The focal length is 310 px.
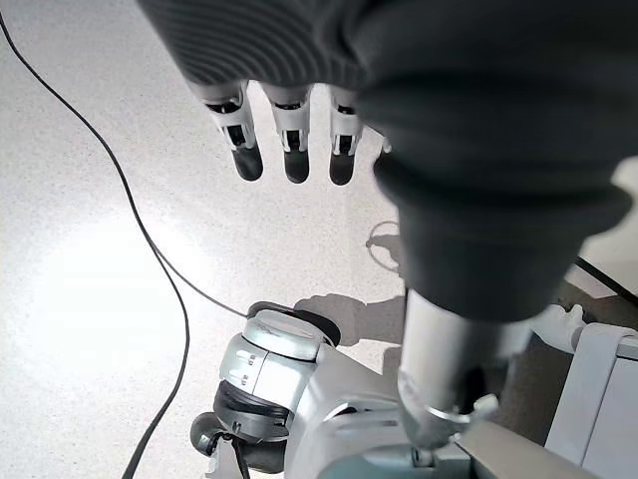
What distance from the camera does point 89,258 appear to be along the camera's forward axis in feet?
1.97

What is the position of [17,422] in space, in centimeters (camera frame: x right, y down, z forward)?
(-53.3, 28.6, 54.9)

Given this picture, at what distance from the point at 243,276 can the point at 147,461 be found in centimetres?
38.8

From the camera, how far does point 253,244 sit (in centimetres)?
65.1

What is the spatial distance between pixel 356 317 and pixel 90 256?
552 mm

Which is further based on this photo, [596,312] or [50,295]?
[596,312]

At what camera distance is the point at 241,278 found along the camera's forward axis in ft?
2.10

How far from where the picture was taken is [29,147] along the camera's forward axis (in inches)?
23.96

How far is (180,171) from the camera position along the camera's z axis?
2.102 ft

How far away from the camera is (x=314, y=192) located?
0.69 m

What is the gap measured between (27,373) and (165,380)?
0.24 meters

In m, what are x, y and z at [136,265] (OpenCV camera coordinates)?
(-0.355, 0.005, 0.612)

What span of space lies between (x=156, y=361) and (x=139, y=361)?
0.100 feet

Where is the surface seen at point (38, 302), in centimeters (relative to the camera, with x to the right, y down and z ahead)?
(-51.8, 7.4, 57.9)

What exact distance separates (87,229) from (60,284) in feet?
0.38

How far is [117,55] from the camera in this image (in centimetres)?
64.5

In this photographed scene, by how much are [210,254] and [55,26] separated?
56.8 centimetres

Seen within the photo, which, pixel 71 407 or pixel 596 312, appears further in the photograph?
pixel 596 312

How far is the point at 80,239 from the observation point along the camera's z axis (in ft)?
1.98

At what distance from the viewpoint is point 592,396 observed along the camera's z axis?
569 millimetres
